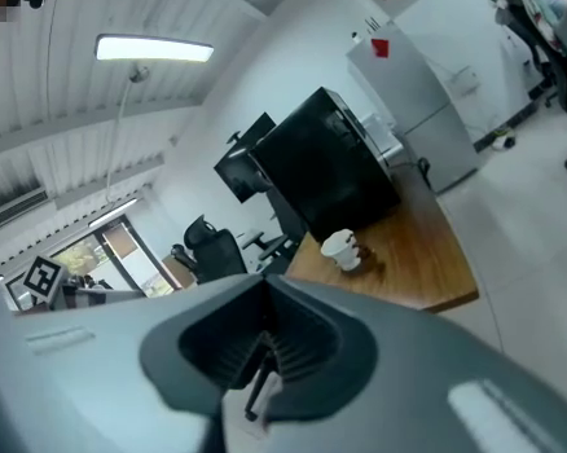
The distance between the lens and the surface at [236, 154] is 2.35 m.
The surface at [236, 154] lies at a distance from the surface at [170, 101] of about 1.32 m.
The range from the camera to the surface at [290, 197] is 0.75 m.
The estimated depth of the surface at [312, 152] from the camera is 0.62 m.
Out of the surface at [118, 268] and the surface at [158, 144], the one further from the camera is the surface at [118, 268].
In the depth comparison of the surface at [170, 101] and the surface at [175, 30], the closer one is the surface at [175, 30].
